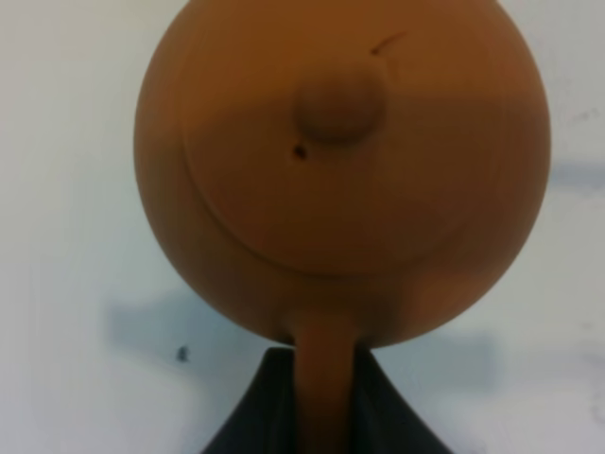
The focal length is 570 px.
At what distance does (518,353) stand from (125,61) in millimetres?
237

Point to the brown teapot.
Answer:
(340, 170)

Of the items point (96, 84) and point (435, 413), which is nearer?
point (435, 413)

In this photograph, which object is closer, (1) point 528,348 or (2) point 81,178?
(1) point 528,348

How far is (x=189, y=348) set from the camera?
0.291 metres

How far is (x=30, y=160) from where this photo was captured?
33.1cm

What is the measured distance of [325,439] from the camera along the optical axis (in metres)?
0.092

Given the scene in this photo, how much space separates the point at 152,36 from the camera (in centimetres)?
29.8

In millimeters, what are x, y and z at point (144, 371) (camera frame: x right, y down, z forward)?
(-82, 76, 303)

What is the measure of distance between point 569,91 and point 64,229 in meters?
0.260

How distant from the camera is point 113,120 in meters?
0.308

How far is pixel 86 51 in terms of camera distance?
314 millimetres

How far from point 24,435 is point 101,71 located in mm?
213

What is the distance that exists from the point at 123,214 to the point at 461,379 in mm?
188

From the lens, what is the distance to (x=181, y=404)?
0.293m

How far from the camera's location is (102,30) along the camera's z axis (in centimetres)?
31.0

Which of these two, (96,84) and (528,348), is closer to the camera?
(528,348)

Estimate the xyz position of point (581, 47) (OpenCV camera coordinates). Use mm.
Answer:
(104, -66, 216)
